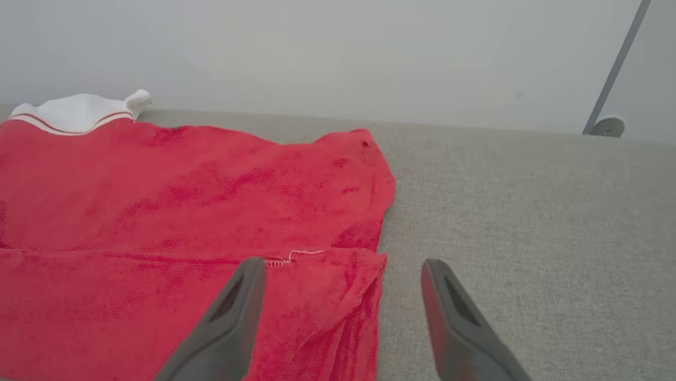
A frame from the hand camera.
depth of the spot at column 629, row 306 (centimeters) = 23.9
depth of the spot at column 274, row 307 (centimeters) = 23.1
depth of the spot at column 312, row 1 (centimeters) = 50.0
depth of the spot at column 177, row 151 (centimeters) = 34.9
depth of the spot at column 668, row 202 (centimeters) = 30.8
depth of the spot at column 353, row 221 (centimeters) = 27.5
